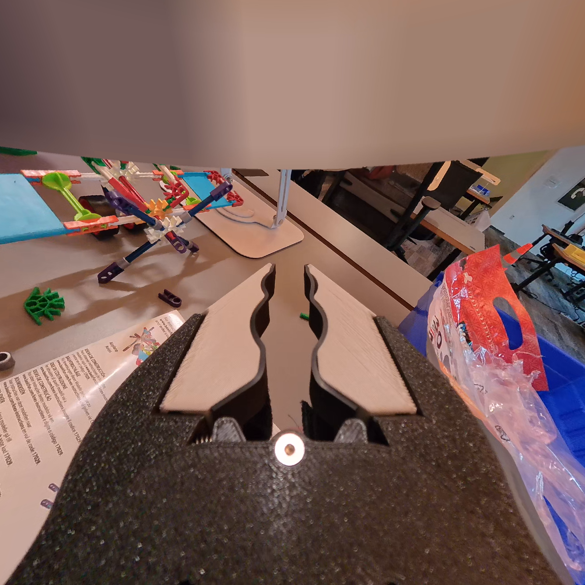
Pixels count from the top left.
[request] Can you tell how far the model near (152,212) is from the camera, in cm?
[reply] Approximately 22.9 centimetres.
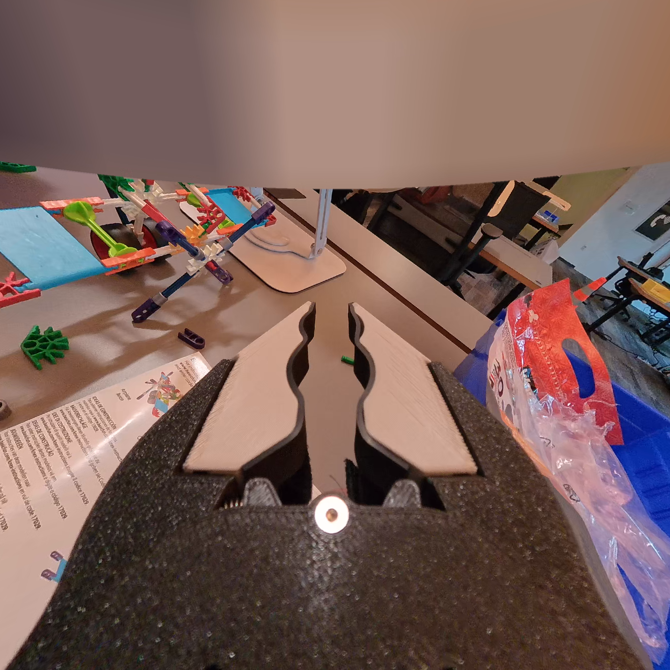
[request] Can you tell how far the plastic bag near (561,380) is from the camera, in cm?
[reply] Approximately 31.0 centimetres.
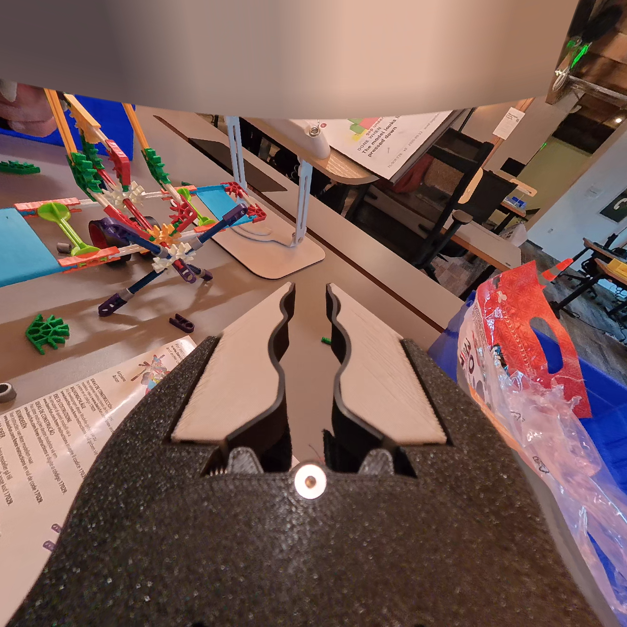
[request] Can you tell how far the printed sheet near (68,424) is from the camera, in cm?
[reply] Approximately 16.1 centimetres.
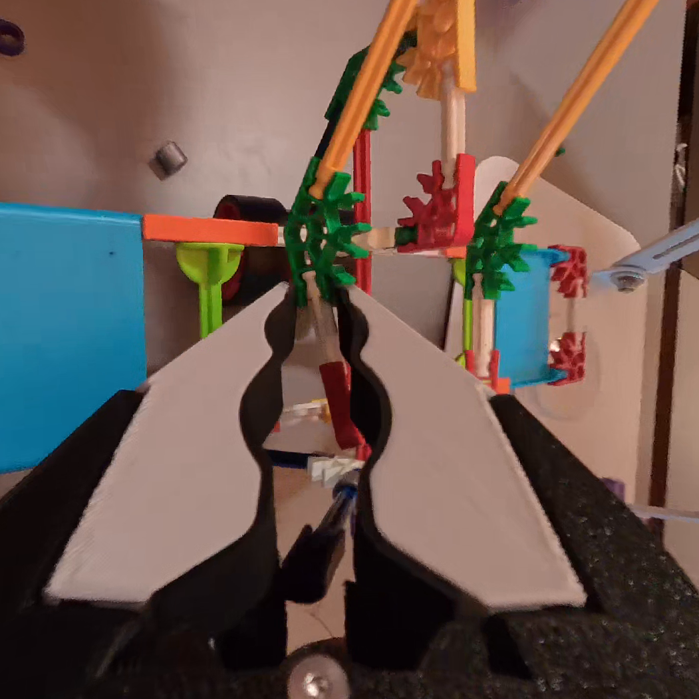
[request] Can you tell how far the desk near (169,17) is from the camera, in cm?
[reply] Approximately 22.4 centimetres.
